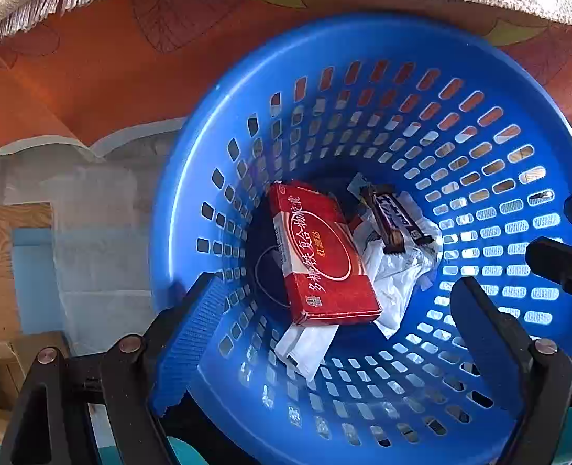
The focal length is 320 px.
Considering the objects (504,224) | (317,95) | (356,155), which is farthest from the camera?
(356,155)

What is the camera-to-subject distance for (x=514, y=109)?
6.10 inches

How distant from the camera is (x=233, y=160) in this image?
17.4 cm

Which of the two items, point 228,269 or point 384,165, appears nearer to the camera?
point 228,269

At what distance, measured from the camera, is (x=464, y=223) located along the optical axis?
0.270 metres

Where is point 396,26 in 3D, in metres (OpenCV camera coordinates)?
(0.053, -0.103, 0.131)

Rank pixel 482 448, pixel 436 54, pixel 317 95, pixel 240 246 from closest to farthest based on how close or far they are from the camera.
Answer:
pixel 482 448, pixel 436 54, pixel 317 95, pixel 240 246

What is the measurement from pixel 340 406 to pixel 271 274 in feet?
0.535

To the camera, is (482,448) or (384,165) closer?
(482,448)

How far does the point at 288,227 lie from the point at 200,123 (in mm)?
157

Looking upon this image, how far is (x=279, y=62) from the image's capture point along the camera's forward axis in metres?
0.133

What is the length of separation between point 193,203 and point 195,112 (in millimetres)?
38

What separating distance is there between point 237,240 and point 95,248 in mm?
223

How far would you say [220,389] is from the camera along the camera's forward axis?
0.390 ft

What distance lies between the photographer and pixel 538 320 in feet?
0.538

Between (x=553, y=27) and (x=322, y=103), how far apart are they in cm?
15.6

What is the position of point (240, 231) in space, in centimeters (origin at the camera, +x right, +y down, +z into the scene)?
(-3.8, 0.0, 26.4)

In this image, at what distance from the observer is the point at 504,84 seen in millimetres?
145

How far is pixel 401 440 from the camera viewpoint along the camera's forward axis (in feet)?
0.484

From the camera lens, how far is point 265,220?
1.109 feet

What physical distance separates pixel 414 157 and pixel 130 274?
0.338m

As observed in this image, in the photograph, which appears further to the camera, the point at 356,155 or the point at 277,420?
the point at 356,155

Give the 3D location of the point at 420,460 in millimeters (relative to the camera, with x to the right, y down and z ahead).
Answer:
(62, 121, 125)
